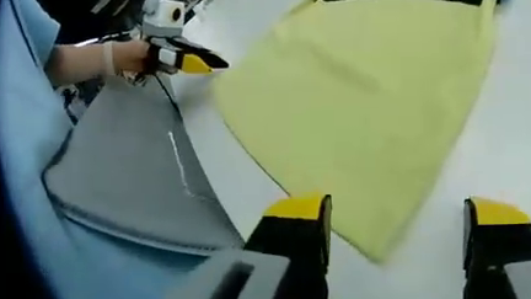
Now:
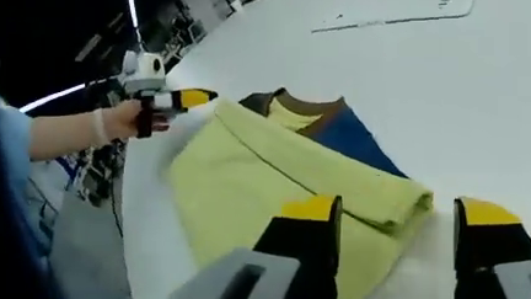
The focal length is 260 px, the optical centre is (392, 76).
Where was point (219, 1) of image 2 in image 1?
out of view
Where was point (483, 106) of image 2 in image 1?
out of view
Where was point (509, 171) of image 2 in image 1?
out of view
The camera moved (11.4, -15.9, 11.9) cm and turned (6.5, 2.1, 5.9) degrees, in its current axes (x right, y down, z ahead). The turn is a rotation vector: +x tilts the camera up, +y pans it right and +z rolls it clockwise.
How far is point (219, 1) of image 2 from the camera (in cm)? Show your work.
Same point in image 1: out of view, so can't triangulate
Estimated depth ≈ 475.3 cm
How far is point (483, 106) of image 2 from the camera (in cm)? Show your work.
Same point in image 1: out of view, so can't triangulate
Estimated depth ≈ 18.3 cm
